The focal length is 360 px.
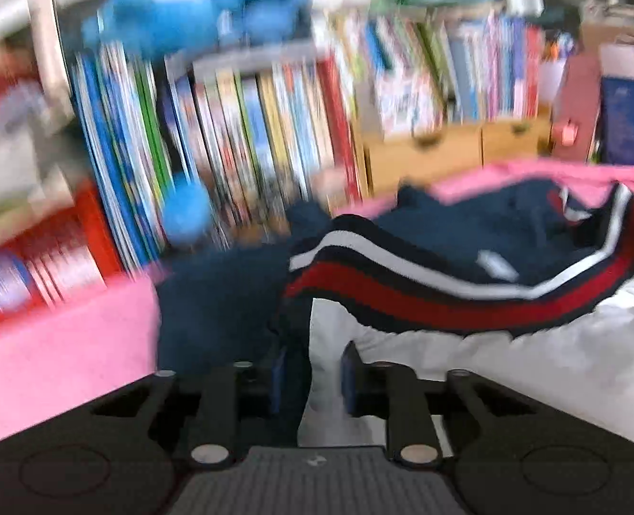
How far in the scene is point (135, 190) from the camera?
40.0 centimetres

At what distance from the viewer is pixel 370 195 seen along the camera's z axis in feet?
1.747

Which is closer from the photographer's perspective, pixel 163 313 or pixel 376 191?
pixel 163 313

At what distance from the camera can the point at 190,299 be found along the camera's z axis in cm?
24.9

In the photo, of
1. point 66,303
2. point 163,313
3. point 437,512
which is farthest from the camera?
point 66,303

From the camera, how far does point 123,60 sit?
34.1 centimetres

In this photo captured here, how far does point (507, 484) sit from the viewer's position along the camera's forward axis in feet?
0.147

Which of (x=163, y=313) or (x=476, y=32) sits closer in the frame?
(x=163, y=313)

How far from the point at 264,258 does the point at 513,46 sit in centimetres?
68.8

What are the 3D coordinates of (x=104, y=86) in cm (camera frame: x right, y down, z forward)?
(-25.5, -20.6, 33.8)

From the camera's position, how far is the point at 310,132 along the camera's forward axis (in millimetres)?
503

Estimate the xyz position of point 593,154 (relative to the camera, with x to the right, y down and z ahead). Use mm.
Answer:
(524, -198, 507)

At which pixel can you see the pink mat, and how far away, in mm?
(31, 360), 274 mm

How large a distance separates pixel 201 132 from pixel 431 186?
354 mm

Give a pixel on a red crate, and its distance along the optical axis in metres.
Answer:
(31,265), 0.353 metres

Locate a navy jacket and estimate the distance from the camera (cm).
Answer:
(460, 250), 28.2 cm

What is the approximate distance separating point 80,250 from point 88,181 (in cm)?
8.8

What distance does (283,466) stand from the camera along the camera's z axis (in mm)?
56

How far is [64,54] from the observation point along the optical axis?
306mm

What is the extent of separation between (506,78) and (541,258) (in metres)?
0.534
